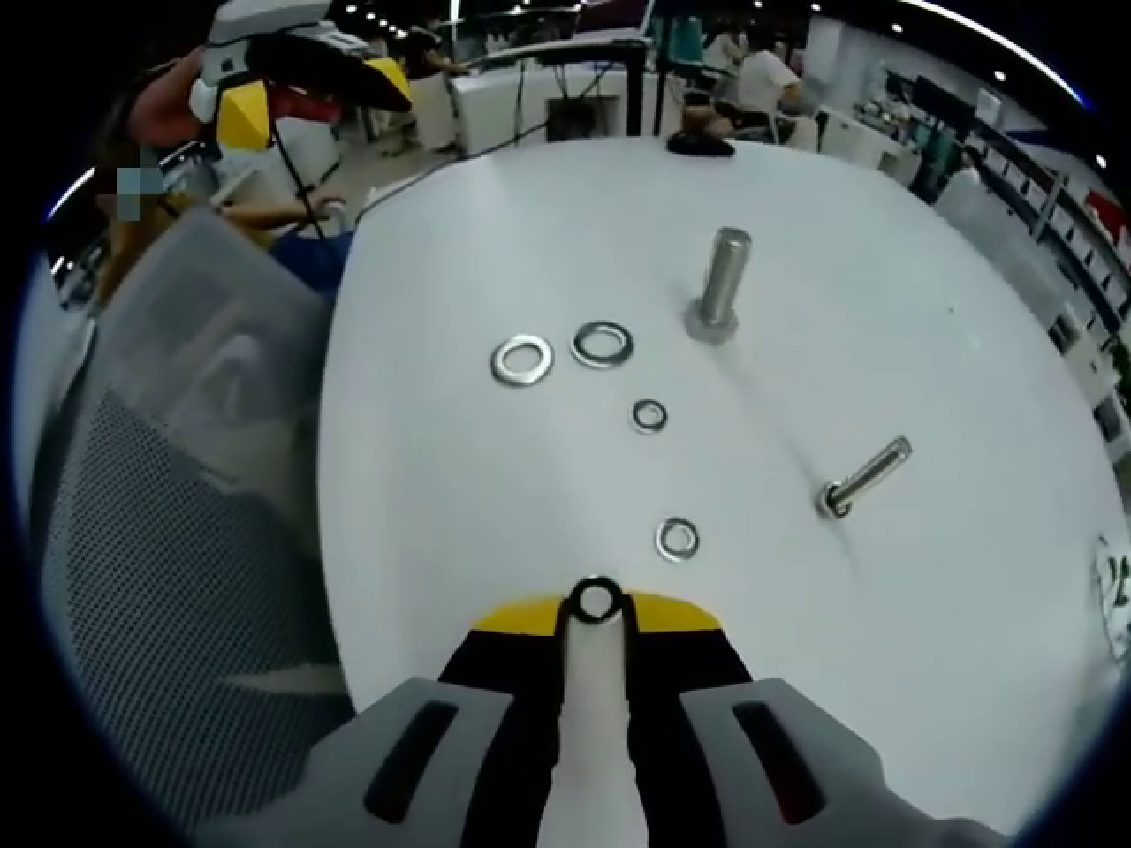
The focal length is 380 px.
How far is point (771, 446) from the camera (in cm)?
16.7
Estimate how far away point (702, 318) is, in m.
0.20
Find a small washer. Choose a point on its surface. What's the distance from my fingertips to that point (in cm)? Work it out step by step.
Where the fingertips would meet: at (590, 599), depth ≈ 12.5 cm
Small washer: at (598, 327), depth ≈ 20.9 cm
Forward = object depth - fingertip depth = 20.9 - 12.5 = 8.4 cm
Right of the fingertips ≈ 0.7 cm
Down from the fingertips ≈ -12.0 cm
Distance = √(forward² + right² + down²) = √(8.4² + 0.7² + (-12.0)²) = 14.7 cm
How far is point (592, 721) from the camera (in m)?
0.11
